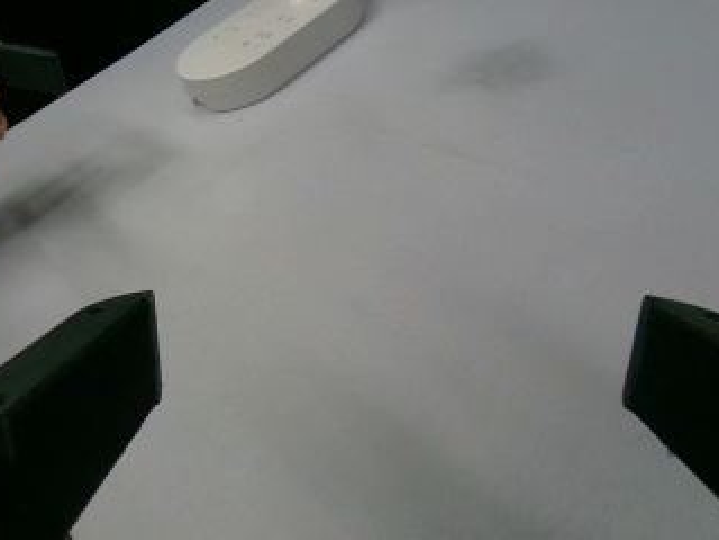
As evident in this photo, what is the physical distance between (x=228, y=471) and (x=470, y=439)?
96mm

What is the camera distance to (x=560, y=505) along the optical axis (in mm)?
156

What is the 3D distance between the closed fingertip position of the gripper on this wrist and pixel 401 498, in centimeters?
9.3

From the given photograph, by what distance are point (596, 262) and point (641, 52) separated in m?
0.157

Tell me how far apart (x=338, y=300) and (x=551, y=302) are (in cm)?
9.4

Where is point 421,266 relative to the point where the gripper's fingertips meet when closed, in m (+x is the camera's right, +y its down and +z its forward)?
(0.024, -0.008, 0.119)

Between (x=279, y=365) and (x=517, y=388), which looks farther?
(x=279, y=365)

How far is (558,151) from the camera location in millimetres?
254

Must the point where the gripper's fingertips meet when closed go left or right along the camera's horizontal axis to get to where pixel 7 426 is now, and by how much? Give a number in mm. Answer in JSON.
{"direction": "left", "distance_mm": 45}

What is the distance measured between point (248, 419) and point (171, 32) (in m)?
0.495

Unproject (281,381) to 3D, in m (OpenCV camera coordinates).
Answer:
(-0.034, 0.049, 0.213)

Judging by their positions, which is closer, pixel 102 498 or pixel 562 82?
pixel 102 498

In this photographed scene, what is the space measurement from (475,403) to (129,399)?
0.135m

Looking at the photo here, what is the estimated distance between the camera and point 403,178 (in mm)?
274

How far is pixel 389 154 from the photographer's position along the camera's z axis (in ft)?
0.957

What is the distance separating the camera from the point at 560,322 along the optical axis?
0.194m

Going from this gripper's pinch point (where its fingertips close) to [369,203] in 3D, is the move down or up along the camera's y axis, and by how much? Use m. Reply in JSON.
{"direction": "up", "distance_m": 0.043}

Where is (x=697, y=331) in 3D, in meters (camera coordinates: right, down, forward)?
(0.052, 0.009, 0.076)

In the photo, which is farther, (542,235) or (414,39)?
(414,39)

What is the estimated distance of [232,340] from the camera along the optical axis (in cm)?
23.5

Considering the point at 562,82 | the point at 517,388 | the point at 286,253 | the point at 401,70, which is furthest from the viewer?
the point at 401,70

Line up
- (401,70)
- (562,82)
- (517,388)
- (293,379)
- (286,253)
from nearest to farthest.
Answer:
(517,388) → (293,379) → (286,253) → (562,82) → (401,70)

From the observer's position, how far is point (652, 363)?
8.5 cm

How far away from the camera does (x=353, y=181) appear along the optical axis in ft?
0.936

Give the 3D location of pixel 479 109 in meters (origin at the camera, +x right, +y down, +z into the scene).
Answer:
(0.072, -0.096, 0.295)

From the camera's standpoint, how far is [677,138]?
9.32 inches

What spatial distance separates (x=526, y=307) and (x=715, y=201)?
0.302 ft
